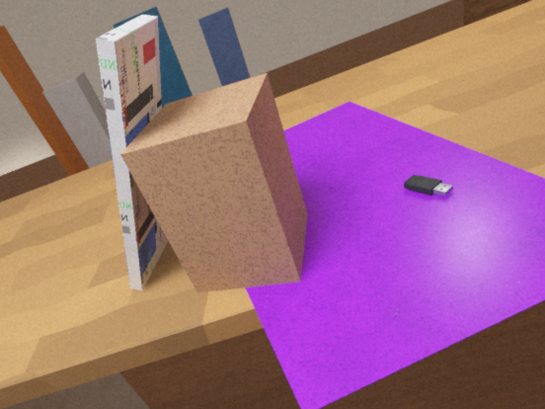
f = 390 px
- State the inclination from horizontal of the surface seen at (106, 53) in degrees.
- 90 deg.
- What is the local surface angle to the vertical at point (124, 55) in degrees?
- 24 deg.
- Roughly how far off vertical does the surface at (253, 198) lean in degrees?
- 0 deg.
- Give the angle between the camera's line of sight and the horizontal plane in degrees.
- 31 deg.
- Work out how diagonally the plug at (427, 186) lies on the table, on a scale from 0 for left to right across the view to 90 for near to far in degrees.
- 50 deg.
